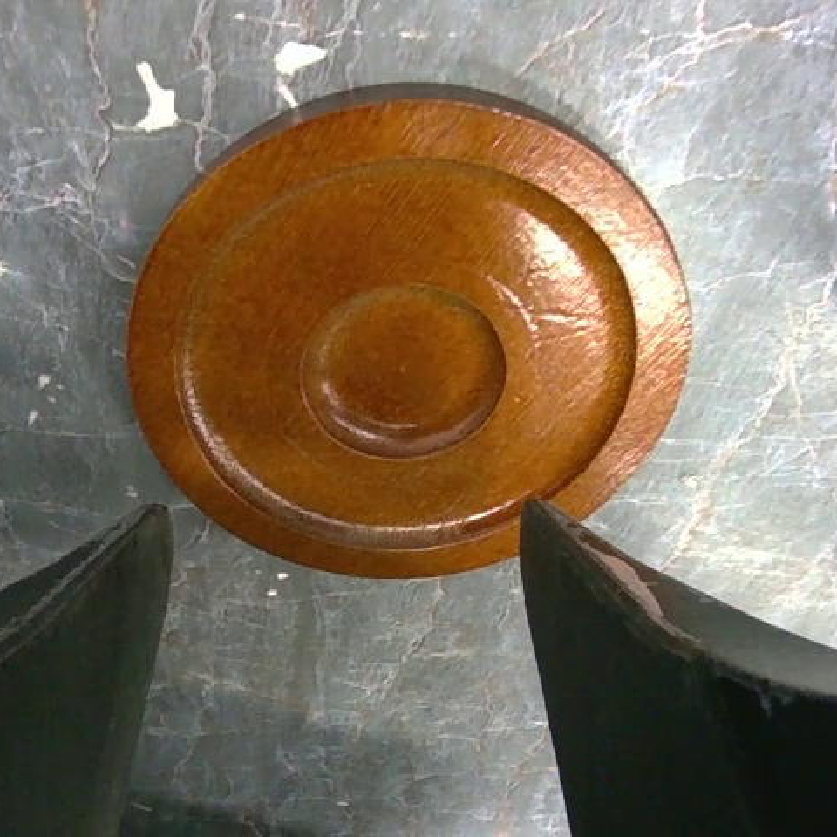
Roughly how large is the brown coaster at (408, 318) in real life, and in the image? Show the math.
True size ~ 10.6 cm
Opposite edges: (219, 524), (593, 150)
Apparent size = sqrt((593 - 219)**2 + (524 - 150)**2) = 529 px
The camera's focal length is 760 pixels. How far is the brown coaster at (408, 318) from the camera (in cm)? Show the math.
Depth = focal length * true size / apparent size = 760 * 10.6 / 529 = 15.2 cm
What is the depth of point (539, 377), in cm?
15.0
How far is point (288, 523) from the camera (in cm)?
17.0
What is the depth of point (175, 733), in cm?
24.2
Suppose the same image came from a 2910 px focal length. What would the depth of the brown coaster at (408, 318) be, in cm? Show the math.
Depth = focal length * true size / apparent size = 2910 * 10.6 / 529 = 58.3 cm
